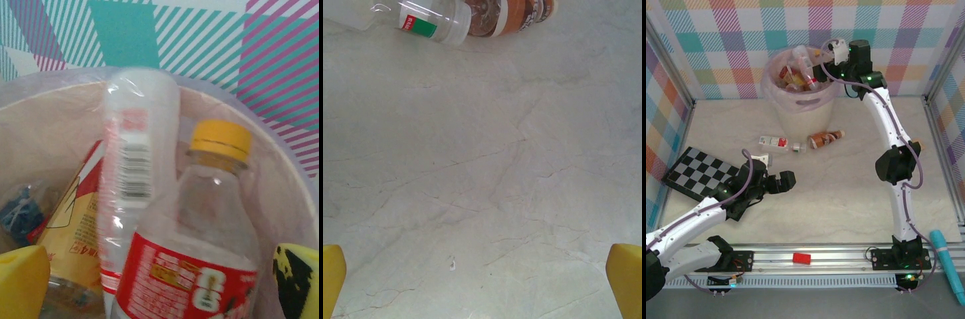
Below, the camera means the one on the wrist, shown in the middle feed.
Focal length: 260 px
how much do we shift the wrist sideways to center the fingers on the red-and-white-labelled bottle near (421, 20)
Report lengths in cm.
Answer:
4.6 centimeters left.
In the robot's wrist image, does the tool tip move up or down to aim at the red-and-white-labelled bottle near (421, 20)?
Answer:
Needs to go up.
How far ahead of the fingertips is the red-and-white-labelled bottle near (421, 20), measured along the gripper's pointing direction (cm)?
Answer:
Looks like 18.7 centimeters.
